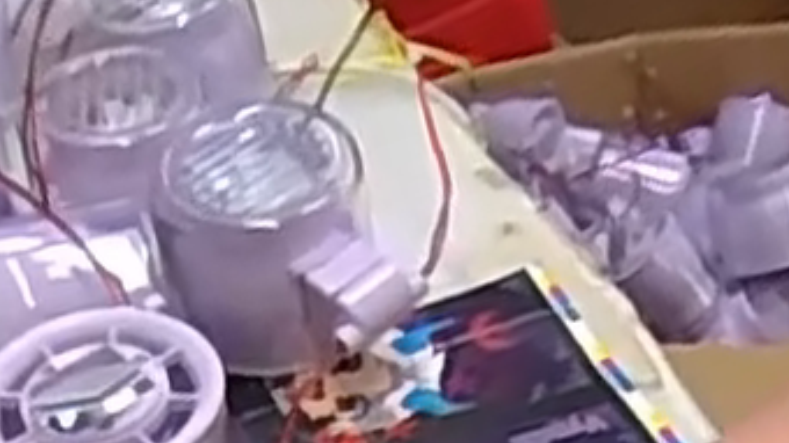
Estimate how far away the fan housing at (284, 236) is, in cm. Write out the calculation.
Endpoints: (227, 109), (331, 362)
Real span ≈ 7.6 cm
Span in the image = √((331 - 227)² + (362 - 109)²) = 274 px
Focal length ≈ 1670 px
Distance from the camera = focal length · real span / span in the image = 1670 · 7.6 / 274 = 46.3 cm
